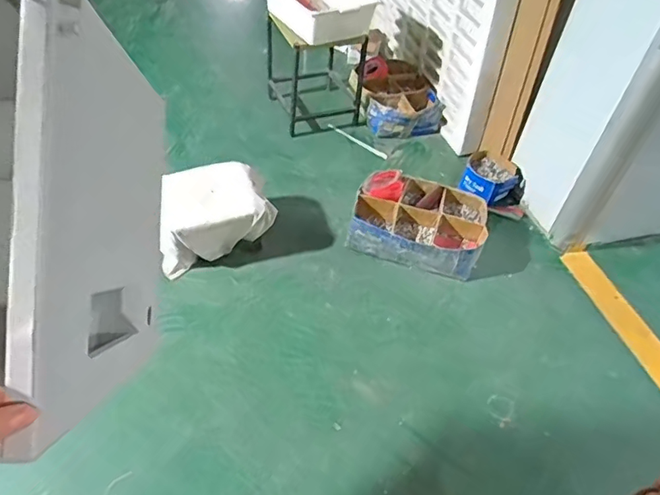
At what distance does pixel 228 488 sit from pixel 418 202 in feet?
3.037

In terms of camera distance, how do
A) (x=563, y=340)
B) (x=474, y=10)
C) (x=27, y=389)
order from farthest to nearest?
(x=474, y=10), (x=563, y=340), (x=27, y=389)

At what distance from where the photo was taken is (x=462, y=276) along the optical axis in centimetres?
144.2

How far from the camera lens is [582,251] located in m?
1.511

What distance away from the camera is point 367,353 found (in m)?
1.267

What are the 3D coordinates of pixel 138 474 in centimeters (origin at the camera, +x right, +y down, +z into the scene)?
(-37.2, 44.2, 101.3)

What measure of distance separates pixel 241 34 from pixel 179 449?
187.8 centimetres

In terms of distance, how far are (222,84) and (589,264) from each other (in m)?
1.446

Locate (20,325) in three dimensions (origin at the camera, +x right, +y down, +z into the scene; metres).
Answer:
(-0.183, 0.046, 0.309)

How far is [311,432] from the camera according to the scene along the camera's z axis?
1.115m

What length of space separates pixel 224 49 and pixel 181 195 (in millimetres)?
1243

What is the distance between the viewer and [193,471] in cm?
103.8

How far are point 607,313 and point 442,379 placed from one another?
1.750 feet

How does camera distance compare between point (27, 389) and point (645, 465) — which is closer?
point (27, 389)

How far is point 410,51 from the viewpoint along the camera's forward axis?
6.684 ft

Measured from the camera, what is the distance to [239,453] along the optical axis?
1074mm

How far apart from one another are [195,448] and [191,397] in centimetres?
11.4

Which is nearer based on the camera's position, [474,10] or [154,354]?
[154,354]

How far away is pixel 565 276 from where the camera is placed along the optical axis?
148.6cm

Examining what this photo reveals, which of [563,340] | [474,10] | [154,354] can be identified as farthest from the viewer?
[474,10]

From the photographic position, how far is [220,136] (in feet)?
5.614

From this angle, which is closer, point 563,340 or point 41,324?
point 41,324

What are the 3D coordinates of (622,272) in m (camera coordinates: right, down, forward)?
(0.830, 0.072, 1.482)
